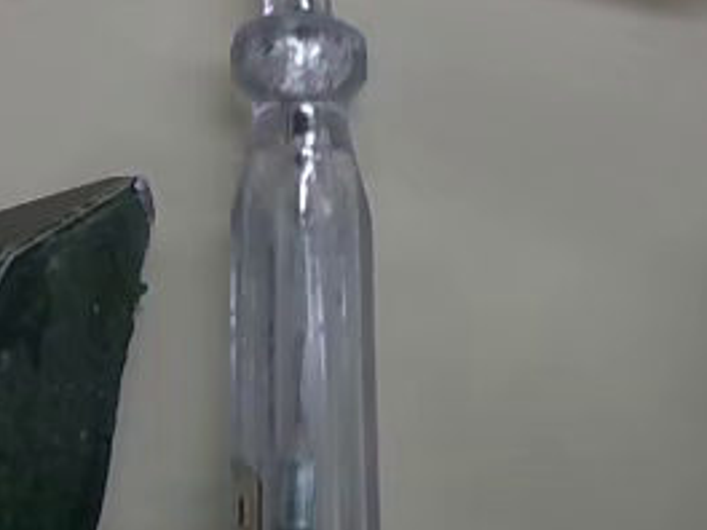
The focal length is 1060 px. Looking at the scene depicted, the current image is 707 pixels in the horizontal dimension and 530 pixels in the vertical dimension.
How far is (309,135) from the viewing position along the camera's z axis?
0.10 m

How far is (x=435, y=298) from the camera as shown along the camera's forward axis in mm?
107

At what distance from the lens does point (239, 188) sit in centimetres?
10.6

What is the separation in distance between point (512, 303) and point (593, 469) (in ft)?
0.06

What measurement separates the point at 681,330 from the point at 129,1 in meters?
0.07

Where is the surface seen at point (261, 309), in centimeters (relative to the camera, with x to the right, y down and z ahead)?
(-0.8, 0.4, 10.0)

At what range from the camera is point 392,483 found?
10.5cm

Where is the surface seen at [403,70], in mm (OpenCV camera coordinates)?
(5, -20, 109)

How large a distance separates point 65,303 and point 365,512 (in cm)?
3.5

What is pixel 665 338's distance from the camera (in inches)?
4.15

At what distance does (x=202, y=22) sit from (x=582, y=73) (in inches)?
1.59

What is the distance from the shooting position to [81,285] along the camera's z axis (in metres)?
0.08

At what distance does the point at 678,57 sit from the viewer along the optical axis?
10.9cm

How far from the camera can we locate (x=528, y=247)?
4.23 inches

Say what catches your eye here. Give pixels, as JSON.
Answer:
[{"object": "clear-handled screwdriver", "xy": [301, 330]}]
